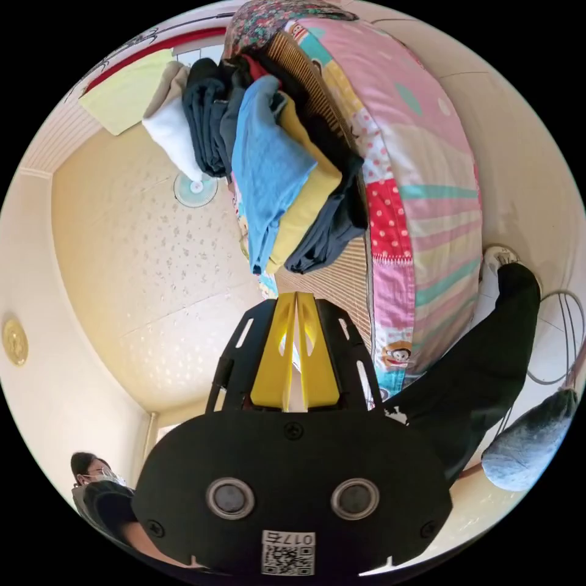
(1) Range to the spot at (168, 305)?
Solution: Approximately 143.3 centimeters
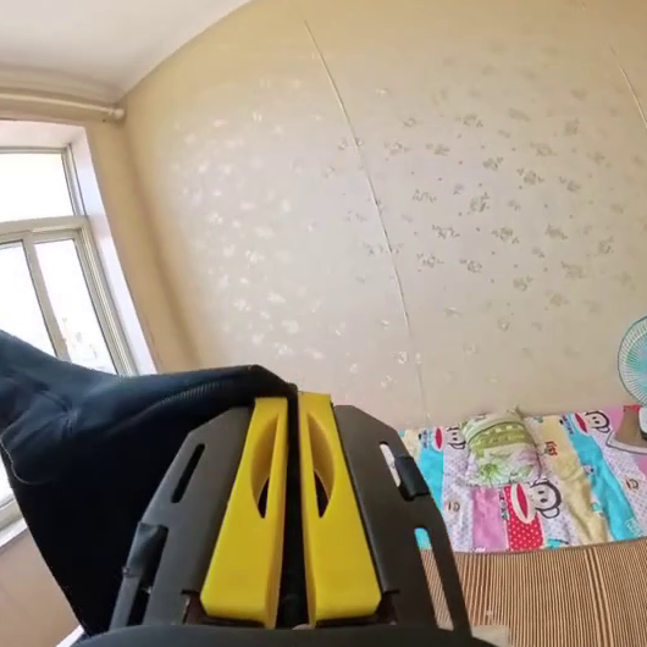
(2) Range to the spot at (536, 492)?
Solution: Approximately 94.7 centimeters
